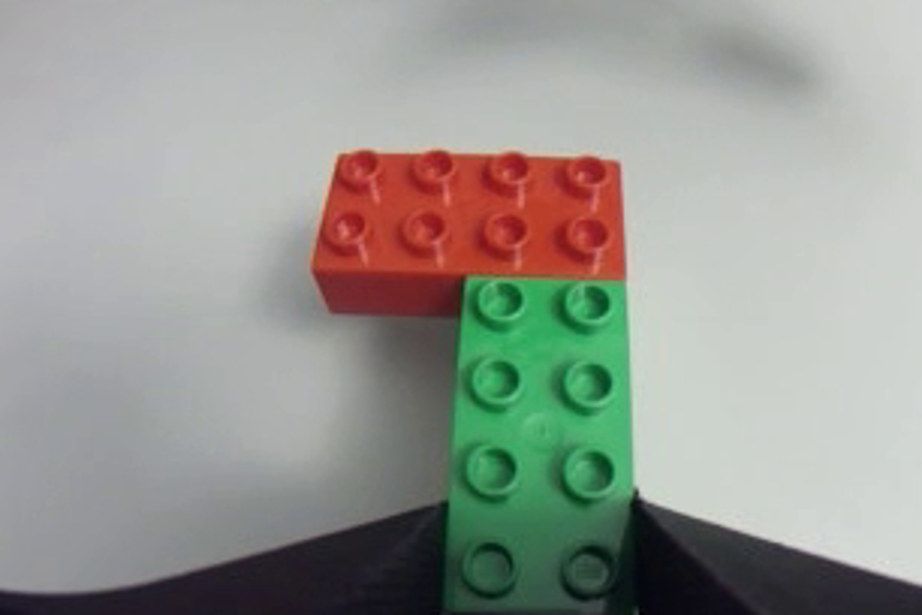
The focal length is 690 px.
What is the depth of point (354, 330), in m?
0.19
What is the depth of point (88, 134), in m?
0.22
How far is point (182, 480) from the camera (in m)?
0.17
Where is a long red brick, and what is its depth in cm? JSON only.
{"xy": [471, 215], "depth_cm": 14.2}
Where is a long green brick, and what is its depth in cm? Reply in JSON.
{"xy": [537, 423], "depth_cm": 12.3}
